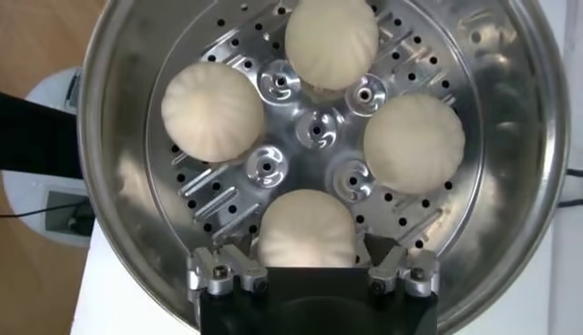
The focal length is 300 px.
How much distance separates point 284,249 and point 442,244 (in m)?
0.126

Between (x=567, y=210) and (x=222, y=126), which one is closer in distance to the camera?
(x=222, y=126)

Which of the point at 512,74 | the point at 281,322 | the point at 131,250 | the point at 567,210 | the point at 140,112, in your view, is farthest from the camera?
the point at 567,210

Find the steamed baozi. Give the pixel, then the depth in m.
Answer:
(212,111), 0.210 m

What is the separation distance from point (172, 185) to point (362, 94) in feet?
0.581

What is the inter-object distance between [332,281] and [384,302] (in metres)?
0.027

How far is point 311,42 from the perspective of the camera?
0.222m

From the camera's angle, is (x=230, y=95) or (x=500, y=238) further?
(x=230, y=95)

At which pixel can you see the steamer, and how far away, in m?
(510,137), 0.203 m

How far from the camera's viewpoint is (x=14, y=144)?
2.070 ft

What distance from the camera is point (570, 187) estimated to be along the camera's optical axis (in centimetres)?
38.0

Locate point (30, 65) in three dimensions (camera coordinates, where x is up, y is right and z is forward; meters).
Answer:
(0.382, -0.984, 1.102)

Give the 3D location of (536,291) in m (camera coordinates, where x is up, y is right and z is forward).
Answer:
(-0.156, 0.308, 0.376)

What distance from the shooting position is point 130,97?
0.736 ft

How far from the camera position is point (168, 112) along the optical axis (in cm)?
21.5

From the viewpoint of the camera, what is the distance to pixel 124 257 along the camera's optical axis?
0.169 metres

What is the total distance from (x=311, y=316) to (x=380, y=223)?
13.6 centimetres

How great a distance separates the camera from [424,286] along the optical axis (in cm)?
14.3

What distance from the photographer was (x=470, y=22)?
22.4 cm
